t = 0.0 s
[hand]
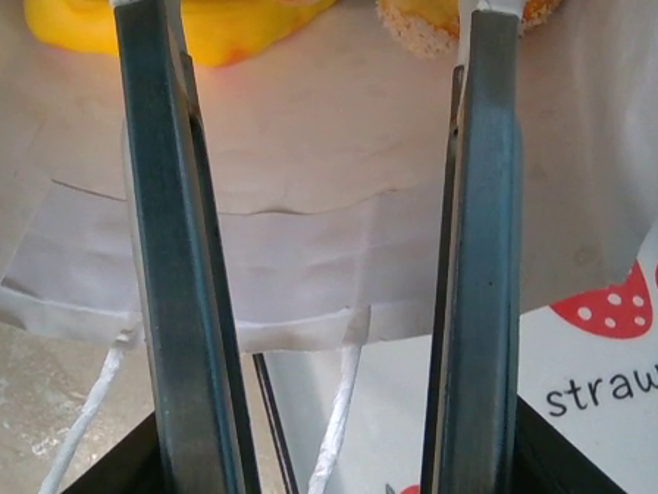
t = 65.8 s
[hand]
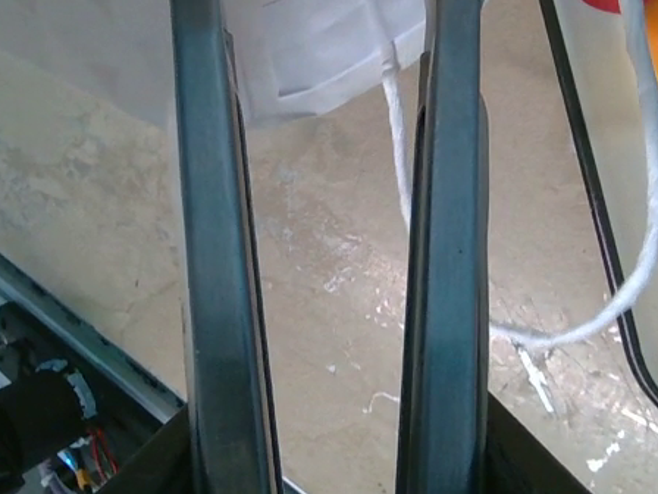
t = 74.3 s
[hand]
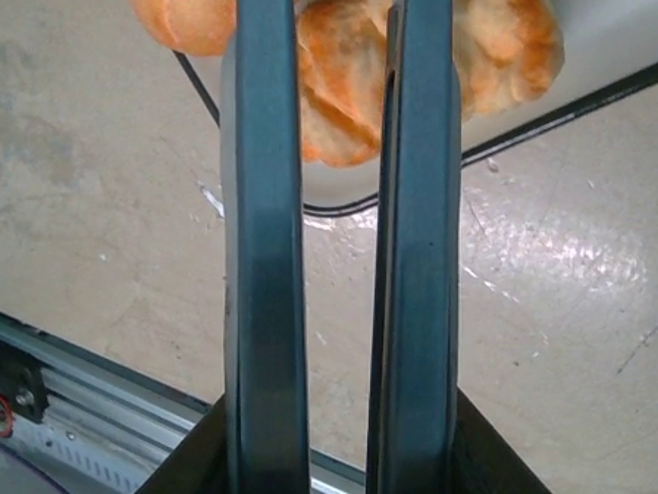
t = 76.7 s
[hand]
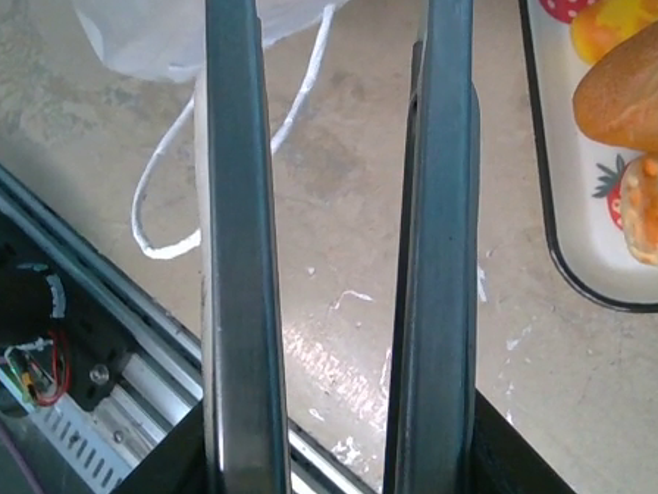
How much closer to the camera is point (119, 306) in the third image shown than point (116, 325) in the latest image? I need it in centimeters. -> 6.7 cm
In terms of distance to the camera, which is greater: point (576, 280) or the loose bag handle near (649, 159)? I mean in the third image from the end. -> point (576, 280)
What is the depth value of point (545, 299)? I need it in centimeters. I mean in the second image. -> 25.4 cm
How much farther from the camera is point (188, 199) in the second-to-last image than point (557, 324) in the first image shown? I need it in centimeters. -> 4.6 cm
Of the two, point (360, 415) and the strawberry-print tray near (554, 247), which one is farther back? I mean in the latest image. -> point (360, 415)
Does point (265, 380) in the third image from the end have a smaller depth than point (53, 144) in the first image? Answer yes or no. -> yes
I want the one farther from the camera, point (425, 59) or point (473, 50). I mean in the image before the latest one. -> point (473, 50)
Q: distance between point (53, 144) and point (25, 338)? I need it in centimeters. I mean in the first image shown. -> 14.6 cm
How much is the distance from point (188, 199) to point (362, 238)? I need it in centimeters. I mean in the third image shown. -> 10.2 cm
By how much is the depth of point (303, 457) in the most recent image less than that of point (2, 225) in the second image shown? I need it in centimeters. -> 7.6 cm
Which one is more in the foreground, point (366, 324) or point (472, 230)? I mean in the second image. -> point (472, 230)
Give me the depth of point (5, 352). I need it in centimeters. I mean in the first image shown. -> 29.4 cm
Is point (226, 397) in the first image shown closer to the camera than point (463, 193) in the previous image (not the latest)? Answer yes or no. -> yes
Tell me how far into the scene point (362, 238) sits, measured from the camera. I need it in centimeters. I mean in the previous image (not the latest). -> 27.5 cm
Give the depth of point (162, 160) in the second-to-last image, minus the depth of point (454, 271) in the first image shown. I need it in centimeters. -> 22.6 cm
